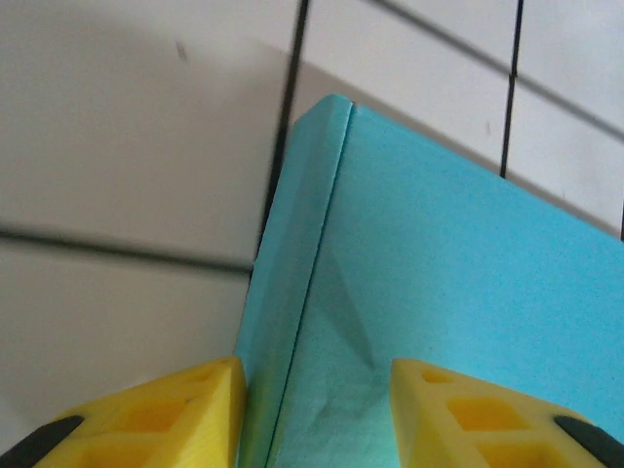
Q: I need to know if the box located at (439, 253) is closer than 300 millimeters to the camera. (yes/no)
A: yes
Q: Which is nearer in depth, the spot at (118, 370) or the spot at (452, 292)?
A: the spot at (118, 370)
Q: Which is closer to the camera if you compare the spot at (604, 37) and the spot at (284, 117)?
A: the spot at (284, 117)
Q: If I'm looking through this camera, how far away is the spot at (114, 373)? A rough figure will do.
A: 96 millimeters
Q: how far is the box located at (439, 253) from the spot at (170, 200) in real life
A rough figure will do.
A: 78 millimeters
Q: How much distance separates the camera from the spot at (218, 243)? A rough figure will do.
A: 108 millimeters
